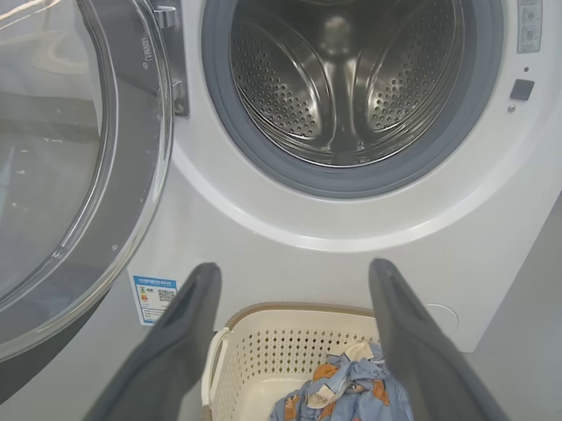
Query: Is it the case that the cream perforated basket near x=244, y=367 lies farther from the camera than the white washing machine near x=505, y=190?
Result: yes
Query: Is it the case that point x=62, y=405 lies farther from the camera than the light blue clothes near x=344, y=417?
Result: yes
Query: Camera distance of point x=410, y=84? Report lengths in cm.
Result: 45.1cm
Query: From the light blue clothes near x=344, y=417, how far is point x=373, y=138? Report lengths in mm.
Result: 344mm
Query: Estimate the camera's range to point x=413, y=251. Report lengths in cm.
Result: 51.5cm
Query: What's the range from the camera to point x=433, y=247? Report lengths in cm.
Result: 51.0cm
